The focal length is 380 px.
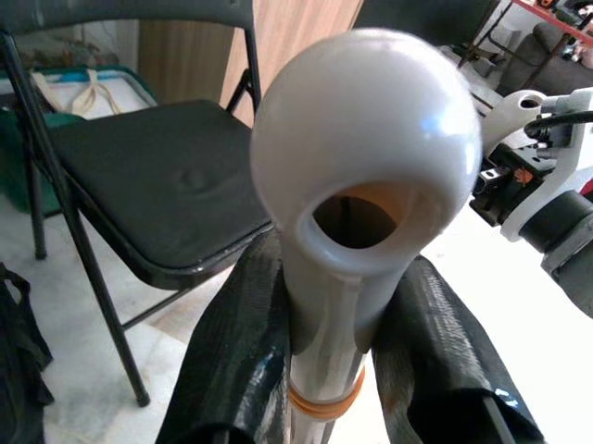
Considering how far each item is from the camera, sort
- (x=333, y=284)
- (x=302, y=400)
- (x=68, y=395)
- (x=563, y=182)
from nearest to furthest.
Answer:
1. (x=333, y=284)
2. (x=302, y=400)
3. (x=563, y=182)
4. (x=68, y=395)

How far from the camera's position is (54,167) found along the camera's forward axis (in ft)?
1.75

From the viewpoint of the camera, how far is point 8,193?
0.92 metres

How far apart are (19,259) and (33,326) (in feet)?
0.58

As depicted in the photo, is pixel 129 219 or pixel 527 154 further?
pixel 129 219

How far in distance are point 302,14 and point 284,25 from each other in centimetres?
7.6

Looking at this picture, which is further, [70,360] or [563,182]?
[70,360]

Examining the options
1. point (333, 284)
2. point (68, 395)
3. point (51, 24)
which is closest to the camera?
point (333, 284)

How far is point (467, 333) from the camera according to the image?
6.1 centimetres

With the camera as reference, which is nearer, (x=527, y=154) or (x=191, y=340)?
(x=191, y=340)

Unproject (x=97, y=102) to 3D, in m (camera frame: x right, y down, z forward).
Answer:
(-0.504, -0.304, 0.928)

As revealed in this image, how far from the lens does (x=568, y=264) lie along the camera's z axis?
23.4cm

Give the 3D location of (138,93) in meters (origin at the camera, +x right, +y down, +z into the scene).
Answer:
(-0.435, -0.352, 1.006)

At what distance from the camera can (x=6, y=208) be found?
2.988ft

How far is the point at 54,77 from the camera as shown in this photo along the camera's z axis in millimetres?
933

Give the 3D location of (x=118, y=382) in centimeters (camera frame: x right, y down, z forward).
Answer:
(-37.4, 32.6, 76.8)

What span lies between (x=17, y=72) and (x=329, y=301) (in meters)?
0.58

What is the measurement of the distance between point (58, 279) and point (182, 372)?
3.151ft

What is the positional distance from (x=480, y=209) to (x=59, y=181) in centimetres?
55.4

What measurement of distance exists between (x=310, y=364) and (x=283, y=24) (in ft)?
4.04

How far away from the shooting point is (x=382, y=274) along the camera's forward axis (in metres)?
0.06

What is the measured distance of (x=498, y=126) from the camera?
0.25m

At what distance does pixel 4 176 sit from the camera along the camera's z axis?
35.12 inches
